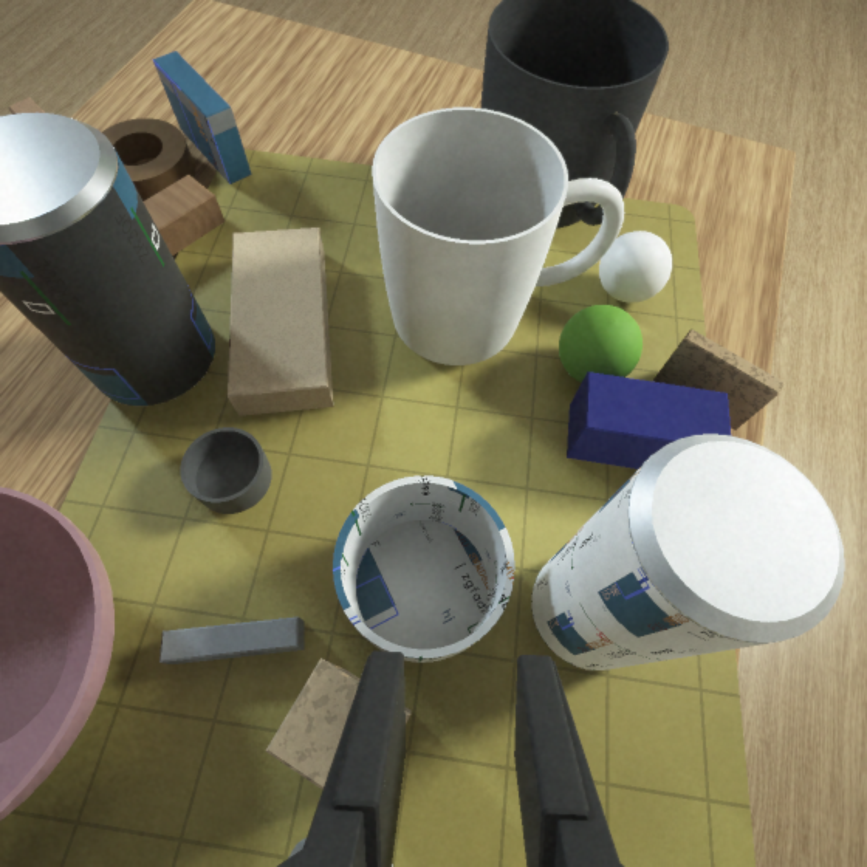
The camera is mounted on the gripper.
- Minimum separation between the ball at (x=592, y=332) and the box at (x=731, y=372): 0.6 in
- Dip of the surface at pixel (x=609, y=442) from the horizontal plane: 90 degrees
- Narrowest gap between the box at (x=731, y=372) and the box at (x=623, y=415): 0.4 in
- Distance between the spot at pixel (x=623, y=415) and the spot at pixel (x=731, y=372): 2.5 in
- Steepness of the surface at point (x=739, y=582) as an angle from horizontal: 0 degrees
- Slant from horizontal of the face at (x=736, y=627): 45 degrees
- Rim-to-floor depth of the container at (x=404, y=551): 1.8 in
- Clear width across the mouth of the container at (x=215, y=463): 1.4 in
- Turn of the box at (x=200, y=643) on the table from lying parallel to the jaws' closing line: 8 degrees
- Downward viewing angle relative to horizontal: 64 degrees
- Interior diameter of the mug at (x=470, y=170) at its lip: 3.2 in
